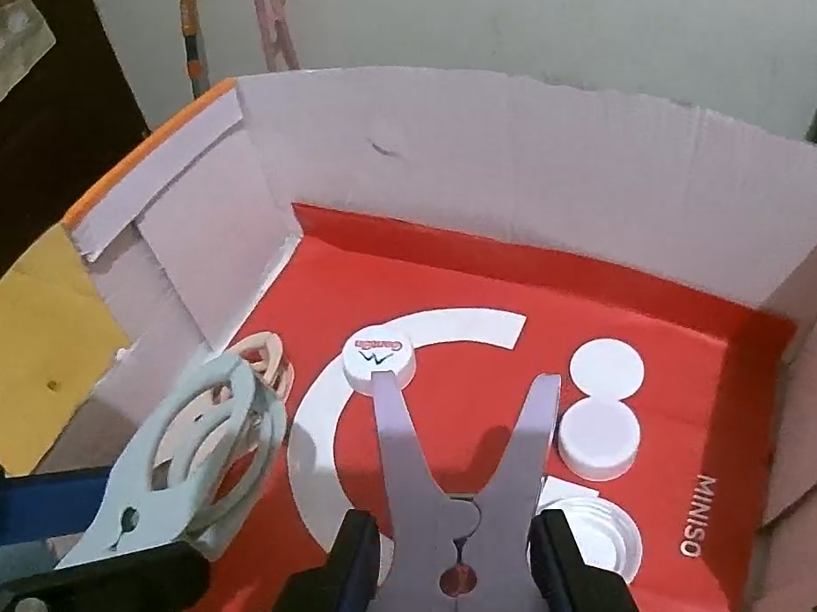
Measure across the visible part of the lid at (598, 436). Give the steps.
Actual span: about 3.2 cm
Opposite edges: (598, 397), (598, 481)
Apparent span = 481 - 397 = 84 px
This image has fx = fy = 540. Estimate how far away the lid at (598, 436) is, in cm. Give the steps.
Distance from the camera = focal length * actual span / apparent span = 540 * 3.2 / 84 = 20.6 cm
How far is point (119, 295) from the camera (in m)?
0.20
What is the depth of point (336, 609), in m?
0.08
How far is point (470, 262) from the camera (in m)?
0.25
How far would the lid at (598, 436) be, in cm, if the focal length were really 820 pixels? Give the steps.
Distance from the camera = focal length * actual span / apparent span = 820 * 3.2 / 84 = 31.2 cm
